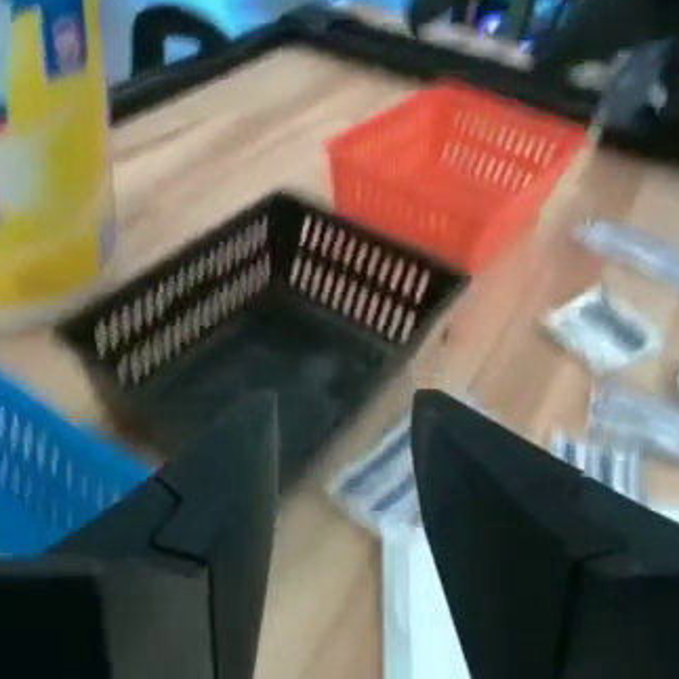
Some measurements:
- how far left-right is the black tray seen at [293, 303] relative to the hand
In cm, please.
- 0.7 cm to the left
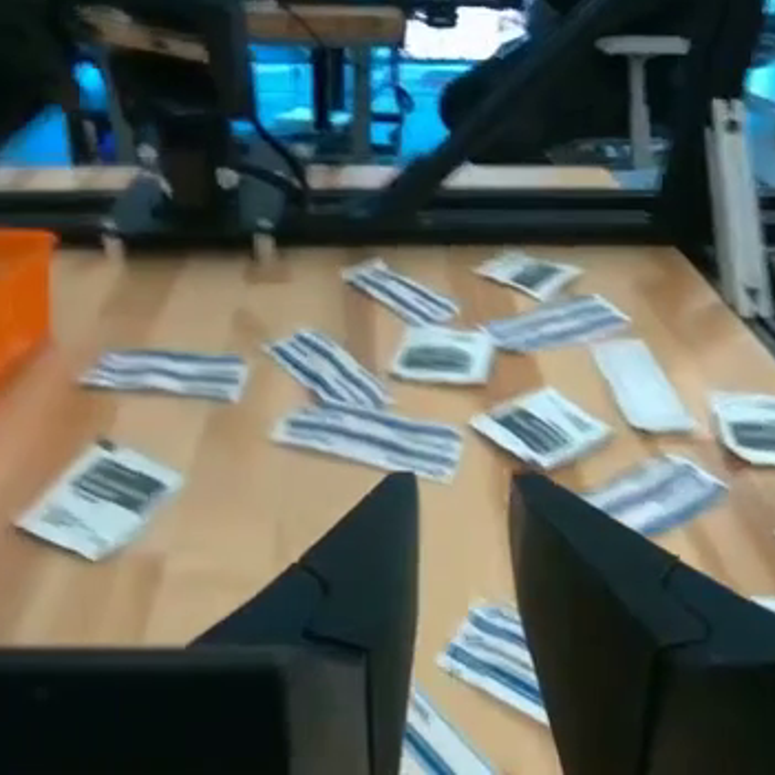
- how far left-right is the white packet seen at [91, 513] relative to the hand
[1] 14.3 cm to the right
[2] 14.3 cm to the left
- 2
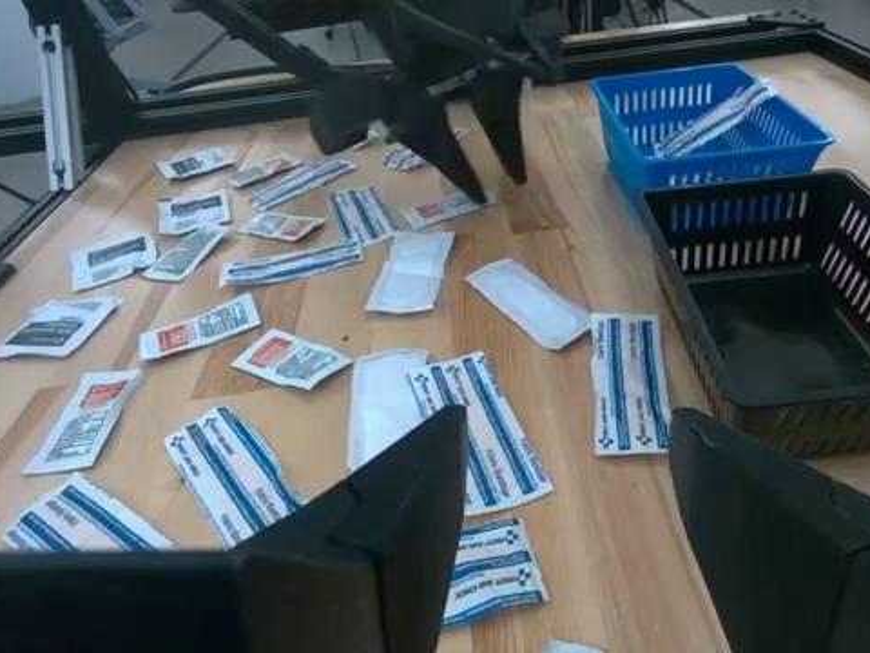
- how far left-right is the blue-striped strip seen at [104, 519] relative to the hand
[1] 17.7 cm to the left
[2] 17.7 cm to the right
- 1
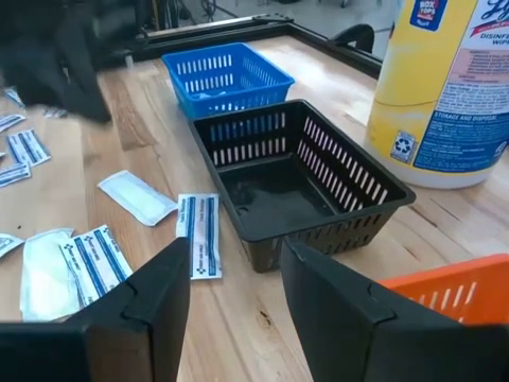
- how far left-right is the white pouch seen at [132, 192] relative to the hand
[1] 7.7 cm to the right
[2] 7.7 cm to the left
- 2
